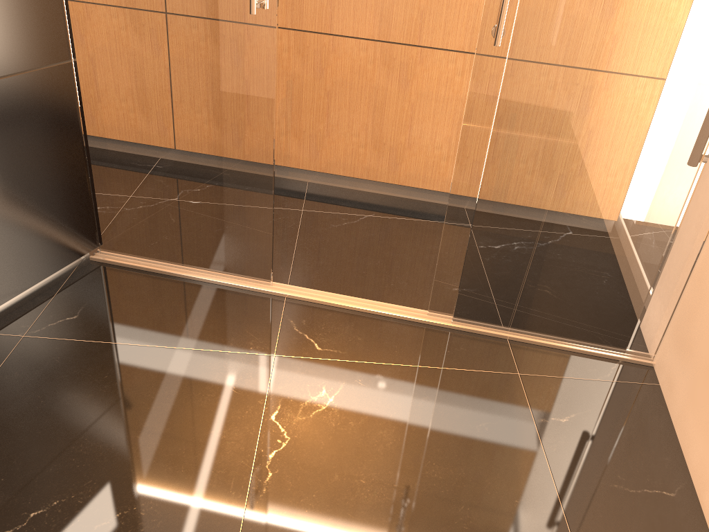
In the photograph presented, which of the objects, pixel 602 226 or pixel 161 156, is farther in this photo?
pixel 161 156

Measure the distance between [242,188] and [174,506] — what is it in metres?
1.33

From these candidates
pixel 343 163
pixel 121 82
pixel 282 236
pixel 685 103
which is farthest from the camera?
pixel 343 163

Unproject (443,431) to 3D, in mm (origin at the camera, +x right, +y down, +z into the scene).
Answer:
(319, 595, 2204)

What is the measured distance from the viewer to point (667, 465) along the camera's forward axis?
2161 millimetres

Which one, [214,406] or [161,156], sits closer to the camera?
[214,406]

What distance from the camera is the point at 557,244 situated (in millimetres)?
2456

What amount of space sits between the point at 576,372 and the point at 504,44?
134 cm

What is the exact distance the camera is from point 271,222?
8.87 ft

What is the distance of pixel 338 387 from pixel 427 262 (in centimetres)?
109

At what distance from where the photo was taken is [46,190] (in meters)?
2.57

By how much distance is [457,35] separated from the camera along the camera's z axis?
331 cm

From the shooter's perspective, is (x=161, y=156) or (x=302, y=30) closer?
(x=161, y=156)

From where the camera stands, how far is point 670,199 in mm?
2278

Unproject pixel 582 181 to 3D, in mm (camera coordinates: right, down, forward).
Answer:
(858, -319, 2309)

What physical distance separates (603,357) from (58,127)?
2.50 metres

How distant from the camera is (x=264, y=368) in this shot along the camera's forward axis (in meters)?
2.41

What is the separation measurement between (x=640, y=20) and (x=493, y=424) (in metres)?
1.47

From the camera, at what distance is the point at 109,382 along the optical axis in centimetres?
227

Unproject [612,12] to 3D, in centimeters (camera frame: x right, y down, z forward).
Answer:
(85, -83, 201)

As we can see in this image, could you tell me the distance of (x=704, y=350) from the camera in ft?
7.20

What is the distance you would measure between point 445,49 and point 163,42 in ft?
5.27

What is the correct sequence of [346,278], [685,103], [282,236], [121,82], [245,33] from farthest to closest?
[282,236]
[346,278]
[121,82]
[245,33]
[685,103]
